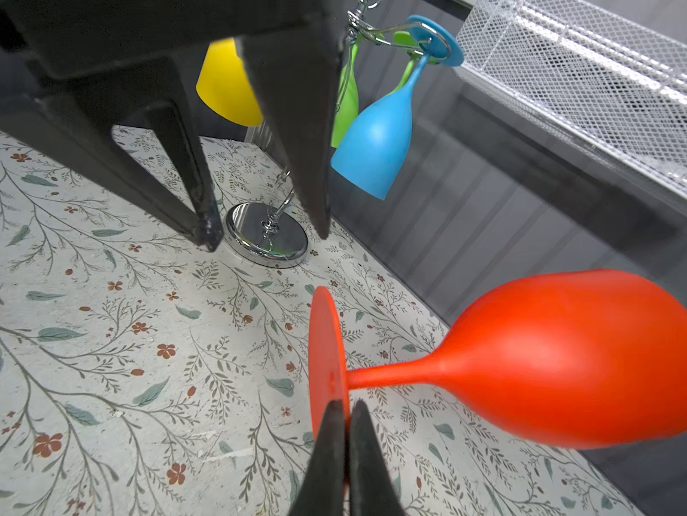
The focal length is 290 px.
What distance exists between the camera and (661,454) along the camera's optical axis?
45.4 cm

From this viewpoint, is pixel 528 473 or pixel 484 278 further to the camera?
pixel 484 278

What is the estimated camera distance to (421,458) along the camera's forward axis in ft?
1.11

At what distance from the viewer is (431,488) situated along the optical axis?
1.044ft

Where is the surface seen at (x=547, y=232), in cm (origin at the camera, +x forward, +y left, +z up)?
(48.7, -34.7, 4.1)

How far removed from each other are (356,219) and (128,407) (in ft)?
1.80

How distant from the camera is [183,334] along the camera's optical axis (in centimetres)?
31.2

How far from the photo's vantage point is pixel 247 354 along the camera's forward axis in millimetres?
330

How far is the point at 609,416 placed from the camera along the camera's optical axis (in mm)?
114

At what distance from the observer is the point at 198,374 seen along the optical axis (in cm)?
29.0

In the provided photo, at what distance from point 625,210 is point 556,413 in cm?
47.3

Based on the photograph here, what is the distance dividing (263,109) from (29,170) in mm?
488

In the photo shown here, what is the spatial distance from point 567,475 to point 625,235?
34.6cm

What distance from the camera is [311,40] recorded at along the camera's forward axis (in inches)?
2.35

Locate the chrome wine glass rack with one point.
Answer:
(268, 236)

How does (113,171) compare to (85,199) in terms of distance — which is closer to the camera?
(113,171)

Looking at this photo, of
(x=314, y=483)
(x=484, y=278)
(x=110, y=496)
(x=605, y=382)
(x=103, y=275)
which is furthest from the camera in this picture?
(x=484, y=278)

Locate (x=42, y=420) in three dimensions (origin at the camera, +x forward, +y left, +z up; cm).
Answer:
(21.6, 21.9, -11.1)
